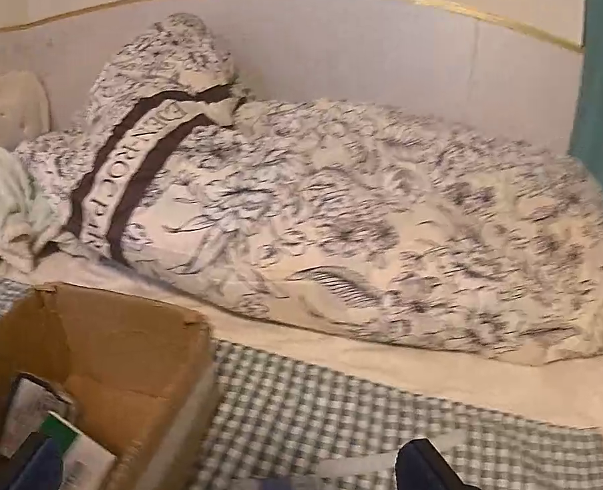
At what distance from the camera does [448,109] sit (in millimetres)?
1120

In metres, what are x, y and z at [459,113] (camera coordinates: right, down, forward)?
(0.472, -0.400, 1.116)

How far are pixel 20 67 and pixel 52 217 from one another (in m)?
1.257

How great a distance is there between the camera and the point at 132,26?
1.272 meters

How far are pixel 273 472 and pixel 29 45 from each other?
193.2cm

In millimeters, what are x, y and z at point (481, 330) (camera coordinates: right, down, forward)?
(268, 112, 558)

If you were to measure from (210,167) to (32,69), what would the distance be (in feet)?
4.916

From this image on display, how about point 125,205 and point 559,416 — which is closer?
point 559,416

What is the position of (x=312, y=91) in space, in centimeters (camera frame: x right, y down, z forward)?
(4.6, -47.7, 122.3)

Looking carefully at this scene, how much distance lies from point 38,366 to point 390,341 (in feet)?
1.576

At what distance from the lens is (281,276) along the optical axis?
0.577 meters

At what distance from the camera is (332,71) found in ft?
3.860

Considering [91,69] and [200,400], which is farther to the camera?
[91,69]

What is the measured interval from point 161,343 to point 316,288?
0.238 meters

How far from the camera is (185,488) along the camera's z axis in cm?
35.5

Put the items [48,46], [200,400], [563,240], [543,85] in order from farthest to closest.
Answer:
[48,46], [543,85], [563,240], [200,400]

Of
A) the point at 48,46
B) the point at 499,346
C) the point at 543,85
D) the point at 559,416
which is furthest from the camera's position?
the point at 48,46

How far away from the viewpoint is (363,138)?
2.479 feet

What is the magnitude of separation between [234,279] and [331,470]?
0.300 metres

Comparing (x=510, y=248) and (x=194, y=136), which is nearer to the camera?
(x=510, y=248)

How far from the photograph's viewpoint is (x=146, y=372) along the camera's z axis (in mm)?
437

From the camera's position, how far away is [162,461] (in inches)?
11.07

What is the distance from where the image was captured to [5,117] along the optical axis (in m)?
1.295
